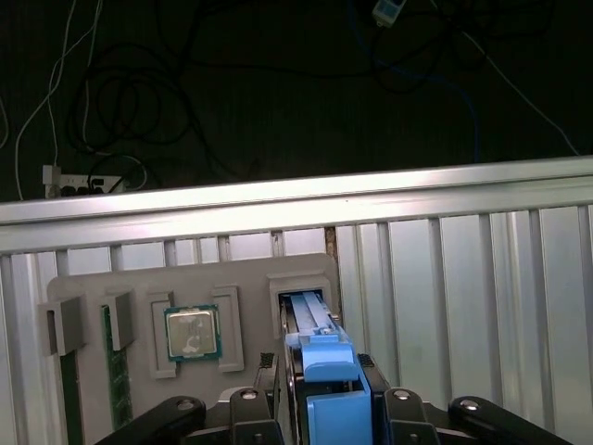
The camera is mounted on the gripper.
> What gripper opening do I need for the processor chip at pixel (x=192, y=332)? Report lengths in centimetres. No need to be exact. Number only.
4
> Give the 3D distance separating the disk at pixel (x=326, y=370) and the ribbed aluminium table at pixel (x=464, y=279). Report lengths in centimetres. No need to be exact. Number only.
20
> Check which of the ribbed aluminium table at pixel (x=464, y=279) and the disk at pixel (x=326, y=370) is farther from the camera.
ribbed aluminium table
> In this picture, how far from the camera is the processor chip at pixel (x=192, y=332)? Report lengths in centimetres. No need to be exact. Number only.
25
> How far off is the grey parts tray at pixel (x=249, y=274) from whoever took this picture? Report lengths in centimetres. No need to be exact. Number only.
26
